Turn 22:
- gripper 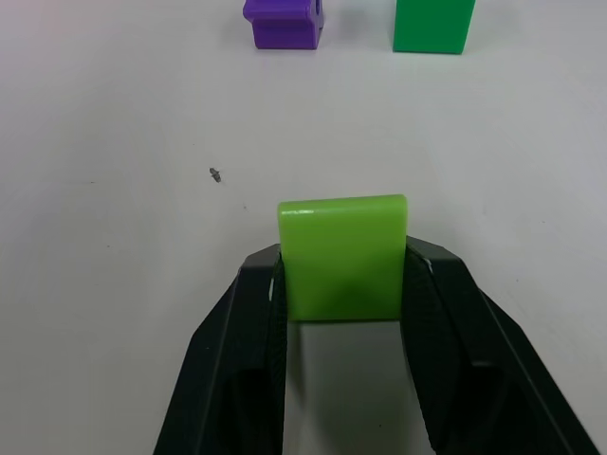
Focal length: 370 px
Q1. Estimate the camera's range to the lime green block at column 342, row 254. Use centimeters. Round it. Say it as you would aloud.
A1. eight centimetres

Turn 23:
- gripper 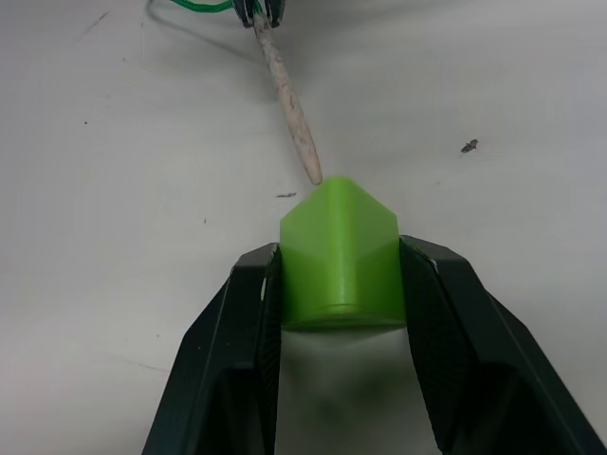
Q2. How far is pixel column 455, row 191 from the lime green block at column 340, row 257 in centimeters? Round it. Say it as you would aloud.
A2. five centimetres

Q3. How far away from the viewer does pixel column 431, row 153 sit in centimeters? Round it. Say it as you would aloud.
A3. twelve centimetres

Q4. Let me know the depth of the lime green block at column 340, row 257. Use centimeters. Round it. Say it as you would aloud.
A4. eight centimetres

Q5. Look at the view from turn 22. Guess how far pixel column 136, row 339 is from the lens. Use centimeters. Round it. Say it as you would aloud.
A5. ten centimetres

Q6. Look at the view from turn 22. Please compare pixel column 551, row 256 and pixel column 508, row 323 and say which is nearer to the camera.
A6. pixel column 508, row 323

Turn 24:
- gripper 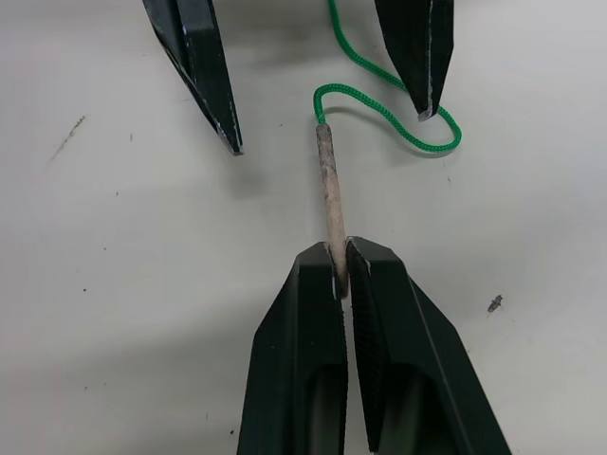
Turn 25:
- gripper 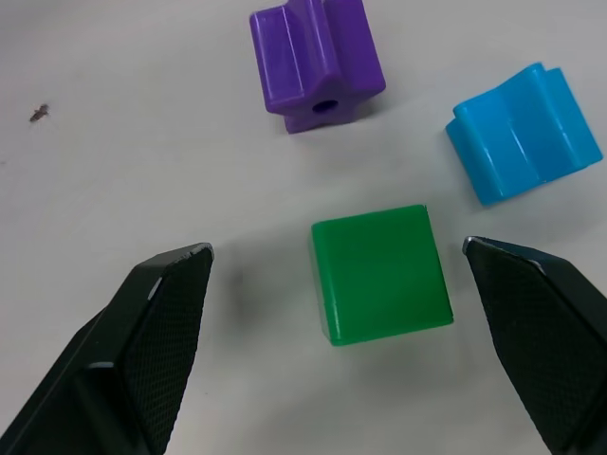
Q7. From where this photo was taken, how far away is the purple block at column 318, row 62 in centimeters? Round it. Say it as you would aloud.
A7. nine centimetres

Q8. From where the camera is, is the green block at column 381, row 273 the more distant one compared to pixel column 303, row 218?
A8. no

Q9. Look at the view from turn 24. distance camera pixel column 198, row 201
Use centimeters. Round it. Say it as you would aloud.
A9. twelve centimetres

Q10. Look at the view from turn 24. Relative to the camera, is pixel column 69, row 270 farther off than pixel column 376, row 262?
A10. yes

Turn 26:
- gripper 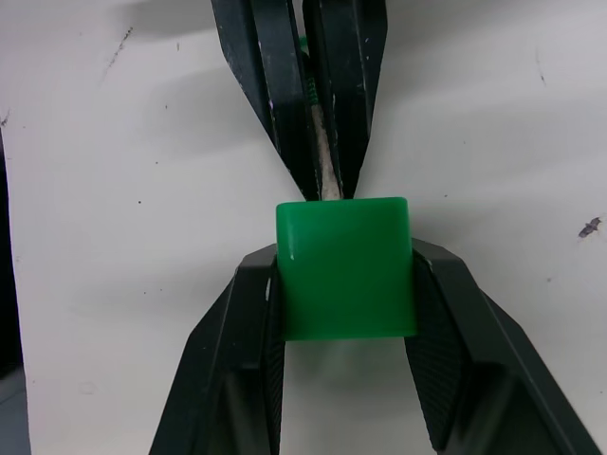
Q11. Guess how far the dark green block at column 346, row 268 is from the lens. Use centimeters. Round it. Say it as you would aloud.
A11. eight centimetres

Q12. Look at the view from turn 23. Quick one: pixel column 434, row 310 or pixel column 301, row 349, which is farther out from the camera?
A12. pixel column 301, row 349

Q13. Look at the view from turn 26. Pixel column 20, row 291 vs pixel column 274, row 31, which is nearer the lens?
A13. pixel column 274, row 31

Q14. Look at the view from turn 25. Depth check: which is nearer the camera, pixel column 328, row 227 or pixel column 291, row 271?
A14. pixel column 328, row 227

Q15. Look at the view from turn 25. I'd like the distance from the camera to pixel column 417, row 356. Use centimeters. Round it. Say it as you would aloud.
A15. ten centimetres

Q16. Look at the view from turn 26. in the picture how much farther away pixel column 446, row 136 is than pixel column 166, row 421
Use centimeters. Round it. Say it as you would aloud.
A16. five centimetres

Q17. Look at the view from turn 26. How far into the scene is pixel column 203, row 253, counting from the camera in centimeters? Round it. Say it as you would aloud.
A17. eleven centimetres

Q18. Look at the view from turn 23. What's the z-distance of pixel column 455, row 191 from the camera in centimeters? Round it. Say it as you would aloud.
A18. eleven centimetres

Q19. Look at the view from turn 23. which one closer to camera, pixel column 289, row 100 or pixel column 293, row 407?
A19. pixel column 293, row 407

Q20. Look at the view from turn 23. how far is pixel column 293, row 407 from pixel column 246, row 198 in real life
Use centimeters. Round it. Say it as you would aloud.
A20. six centimetres

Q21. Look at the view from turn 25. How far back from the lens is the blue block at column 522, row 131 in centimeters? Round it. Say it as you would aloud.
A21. ten centimetres

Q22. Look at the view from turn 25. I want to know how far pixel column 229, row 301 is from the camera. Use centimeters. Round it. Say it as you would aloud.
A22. eleven centimetres

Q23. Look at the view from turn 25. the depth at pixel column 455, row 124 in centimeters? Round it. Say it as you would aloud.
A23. eleven centimetres

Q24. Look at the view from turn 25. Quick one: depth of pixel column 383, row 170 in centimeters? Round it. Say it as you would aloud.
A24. twelve centimetres

